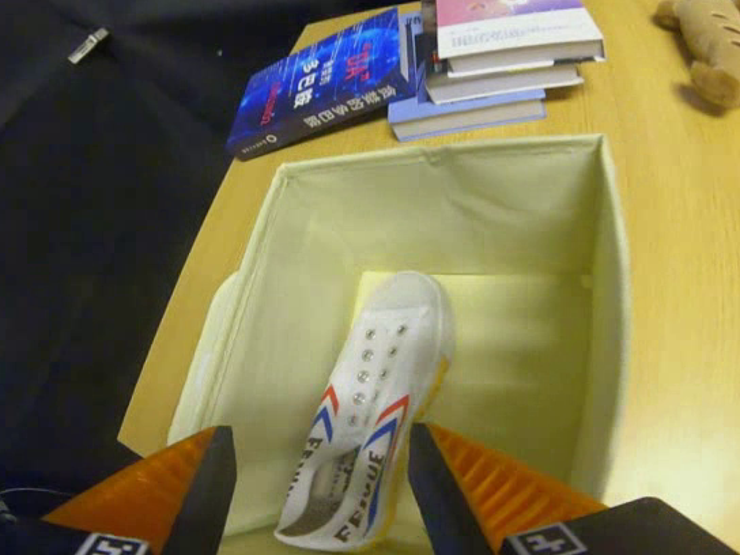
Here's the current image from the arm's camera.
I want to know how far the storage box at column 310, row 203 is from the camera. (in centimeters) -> 27.7 centimeters
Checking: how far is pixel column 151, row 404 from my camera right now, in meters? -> 0.452 meters
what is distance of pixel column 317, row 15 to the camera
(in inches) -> 28.4 inches
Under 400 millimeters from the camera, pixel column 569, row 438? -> yes
